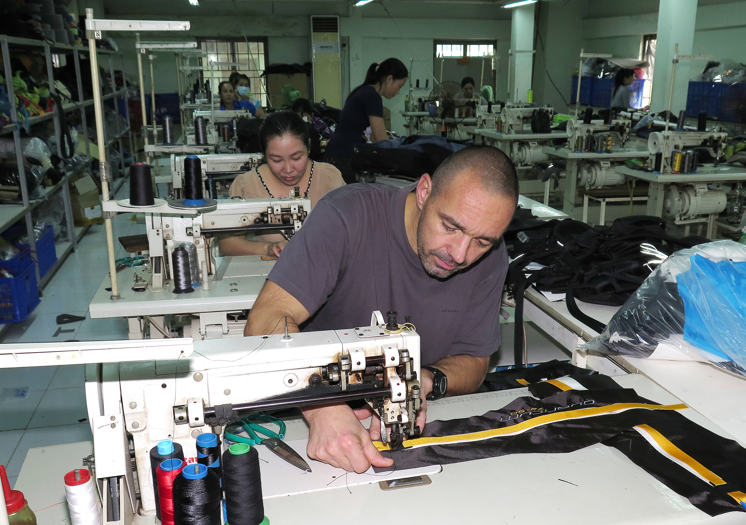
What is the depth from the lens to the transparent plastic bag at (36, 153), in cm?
516.0
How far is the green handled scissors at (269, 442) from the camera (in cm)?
141.8
